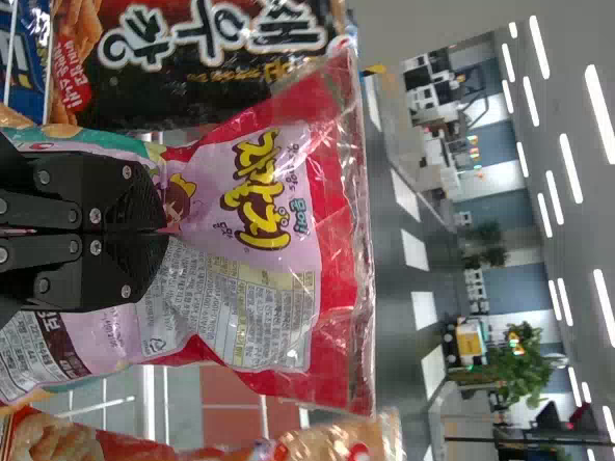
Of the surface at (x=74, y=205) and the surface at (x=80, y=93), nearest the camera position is the surface at (x=74, y=205).
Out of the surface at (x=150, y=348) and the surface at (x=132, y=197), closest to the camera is the surface at (x=132, y=197).
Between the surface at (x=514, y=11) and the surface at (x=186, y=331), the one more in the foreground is the surface at (x=186, y=331).
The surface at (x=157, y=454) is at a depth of 202 mm.
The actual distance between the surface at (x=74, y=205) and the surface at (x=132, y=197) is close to 29 mm.
